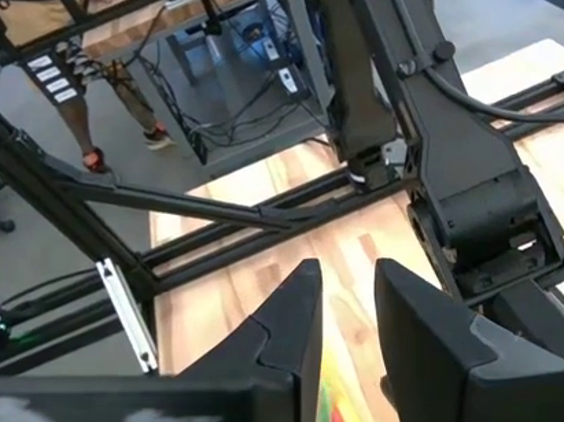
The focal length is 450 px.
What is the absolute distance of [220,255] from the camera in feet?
2.13

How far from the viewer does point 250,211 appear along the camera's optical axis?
23.73 inches

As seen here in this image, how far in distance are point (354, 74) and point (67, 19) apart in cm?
144.2

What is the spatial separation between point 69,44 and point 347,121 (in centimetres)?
129.8

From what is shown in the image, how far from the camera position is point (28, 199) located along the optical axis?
0.49 metres

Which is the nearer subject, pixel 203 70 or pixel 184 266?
pixel 184 266

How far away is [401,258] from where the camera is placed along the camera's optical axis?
0.57m

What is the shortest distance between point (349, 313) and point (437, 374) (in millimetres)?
485

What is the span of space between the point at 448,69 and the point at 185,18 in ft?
4.20

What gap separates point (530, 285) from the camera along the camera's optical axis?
26.0 centimetres

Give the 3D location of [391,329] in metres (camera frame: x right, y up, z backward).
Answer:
(0.023, -0.025, -0.092)

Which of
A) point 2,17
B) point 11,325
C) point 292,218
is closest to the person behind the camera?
point 292,218

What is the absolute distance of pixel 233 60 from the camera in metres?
2.48

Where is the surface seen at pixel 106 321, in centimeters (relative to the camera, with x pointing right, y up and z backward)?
(-25.0, -15.8, -65.8)

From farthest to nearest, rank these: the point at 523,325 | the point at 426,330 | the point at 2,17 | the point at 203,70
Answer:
the point at 203,70, the point at 2,17, the point at 523,325, the point at 426,330

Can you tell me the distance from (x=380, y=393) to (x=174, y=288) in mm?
331

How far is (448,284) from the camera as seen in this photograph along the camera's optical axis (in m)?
0.28

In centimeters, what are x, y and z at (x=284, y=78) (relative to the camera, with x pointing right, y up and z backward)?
(1.7, 63.2, -212.7)

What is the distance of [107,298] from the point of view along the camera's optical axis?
2.189 ft

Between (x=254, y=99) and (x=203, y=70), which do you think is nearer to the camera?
(x=254, y=99)

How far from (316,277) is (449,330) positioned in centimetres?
3.2

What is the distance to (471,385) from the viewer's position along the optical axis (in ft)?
0.19

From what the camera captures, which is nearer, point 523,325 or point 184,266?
point 523,325
